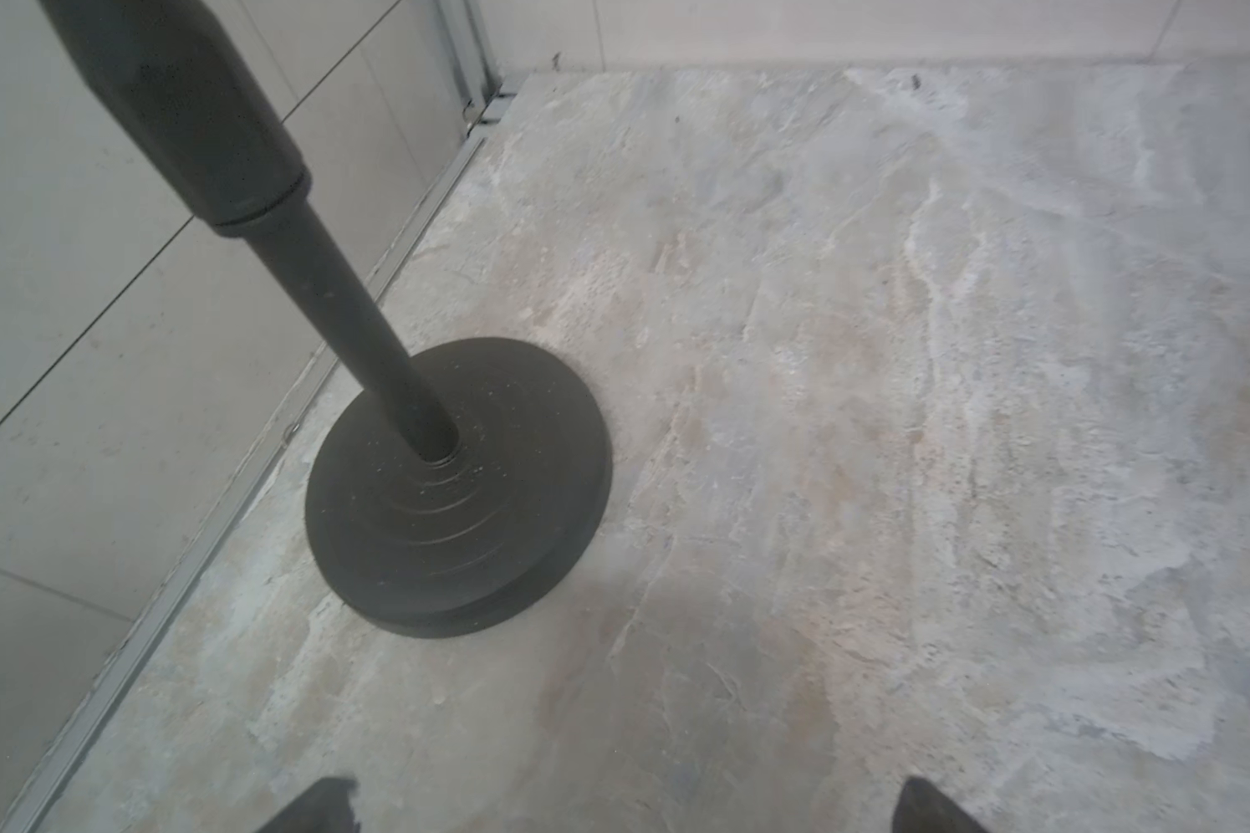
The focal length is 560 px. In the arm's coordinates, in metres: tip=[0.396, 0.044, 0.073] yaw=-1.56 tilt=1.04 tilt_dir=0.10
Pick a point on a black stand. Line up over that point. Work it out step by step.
Black stand: pixel (461, 467)
Going straight down, the gripper lands at: (668, 808)
Gap right in the picture ≈ -0.068 m
Gap up in the picture ≈ 0.098 m
Picture right, in the arm's axes = (cos(yaw), sin(yaw)) = (cos(-1.56), sin(-1.56)) = (0.011, -1.000)
Picture up, in the arm's axes = (-sin(yaw), cos(yaw)) = (1.000, 0.011)
Move = gap right × picture right + gap up × picture up = -0.068 × (0.011, -1.000) + 0.098 × (1.000, 0.011) = (0.097, 0.069) m
New position = tip + move = (0.396, 0.044) + (0.097, 0.069) = (0.493, 0.113) m
Length of the move = √(0.097² + 0.069²) = 0.119 m
Lined up to begin with (within 0.02 m)? 0.119 ≥ 0.02, so no
